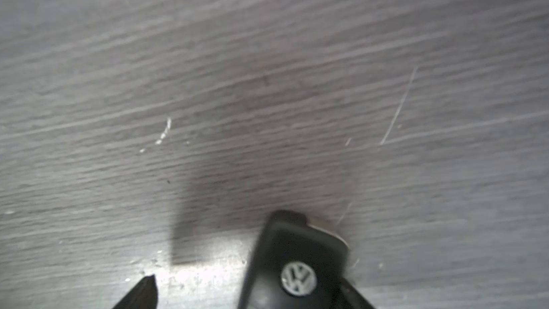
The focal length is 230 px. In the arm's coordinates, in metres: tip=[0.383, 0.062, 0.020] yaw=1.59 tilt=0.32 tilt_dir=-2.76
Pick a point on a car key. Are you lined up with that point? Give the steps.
Car key: at (298, 262)
Going straight down, the gripper lands at: (253, 271)
Offset right in the image ≈ 0.018 m
Offset up in the image ≈ 0.018 m
Image right, in the arm's axes = (cos(yaw), sin(yaw)) = (cos(1.59), sin(1.59)) = (-0.019, 1.000)
Image up, in the arm's axes = (-sin(yaw), cos(yaw)) = (-1.000, -0.019)
Move = offset right × image right + offset up × image up = 0.018 × (-0.019, 1.000) + 0.018 × (-1.000, -0.019) = (-0.018, 0.018) m
New position = tip + move = (0.383, 0.062) + (-0.018, 0.018) = (0.365, 0.080) m
Length of the move = √((-0.018)² + 0.018²) = 0.025 m
Lined up (within 0.02 m)? 0.025 ≥ 0.02, so no
